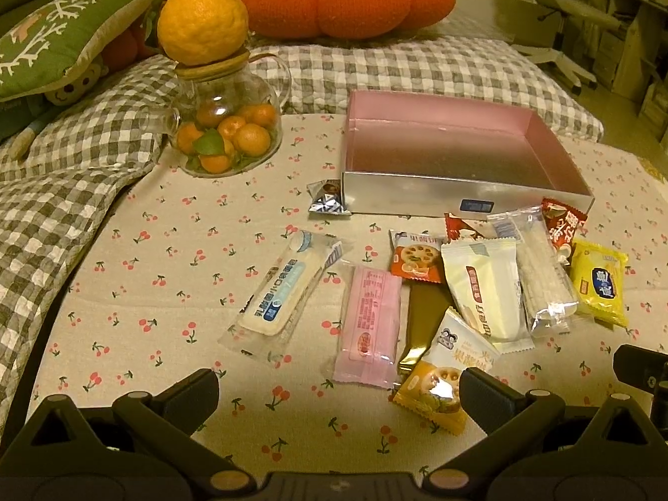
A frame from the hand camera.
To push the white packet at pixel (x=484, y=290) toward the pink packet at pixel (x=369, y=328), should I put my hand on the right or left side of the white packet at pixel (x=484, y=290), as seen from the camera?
right
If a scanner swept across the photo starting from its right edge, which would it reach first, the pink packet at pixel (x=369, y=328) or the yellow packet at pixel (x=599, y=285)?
the yellow packet
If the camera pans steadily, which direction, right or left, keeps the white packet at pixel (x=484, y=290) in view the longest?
right
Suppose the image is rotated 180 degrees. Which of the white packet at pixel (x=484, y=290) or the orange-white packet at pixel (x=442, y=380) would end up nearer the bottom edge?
the white packet
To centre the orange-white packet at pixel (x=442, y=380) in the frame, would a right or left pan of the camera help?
right
